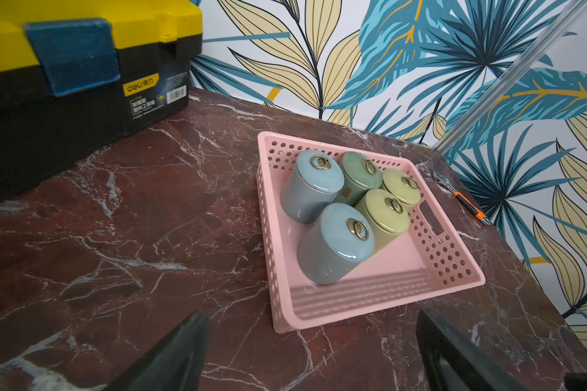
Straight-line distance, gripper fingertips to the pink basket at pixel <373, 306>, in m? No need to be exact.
0.17 metres
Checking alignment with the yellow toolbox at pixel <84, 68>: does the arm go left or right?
left
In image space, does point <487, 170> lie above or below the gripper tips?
above
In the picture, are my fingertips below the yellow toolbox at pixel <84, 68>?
yes
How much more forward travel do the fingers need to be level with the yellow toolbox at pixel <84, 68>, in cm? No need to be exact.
18 centimetres
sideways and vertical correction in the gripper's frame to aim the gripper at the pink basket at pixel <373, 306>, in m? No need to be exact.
right 0.07 metres; down 0.12 metres
